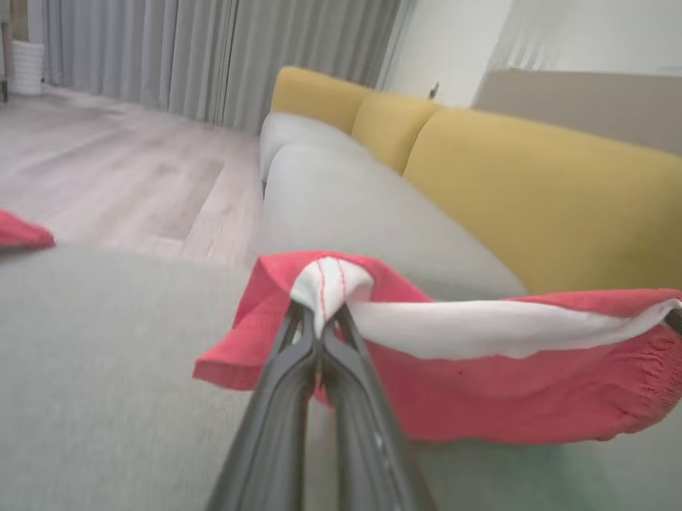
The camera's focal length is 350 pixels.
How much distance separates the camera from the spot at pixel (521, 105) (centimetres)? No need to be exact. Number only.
150

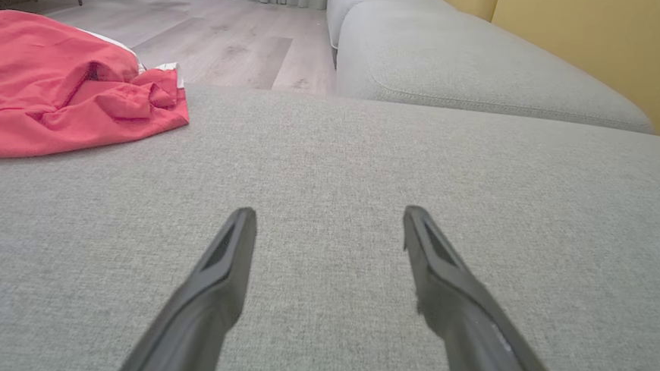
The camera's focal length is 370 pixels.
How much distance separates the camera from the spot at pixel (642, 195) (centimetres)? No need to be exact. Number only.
29

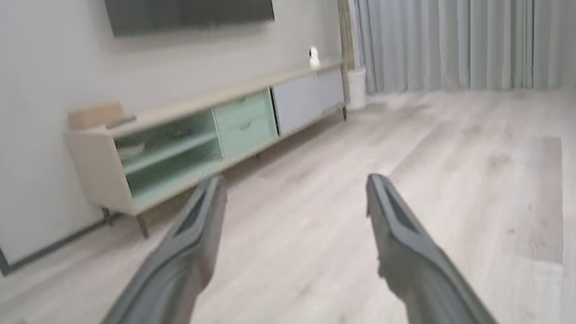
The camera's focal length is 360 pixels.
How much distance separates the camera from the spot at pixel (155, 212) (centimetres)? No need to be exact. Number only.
186

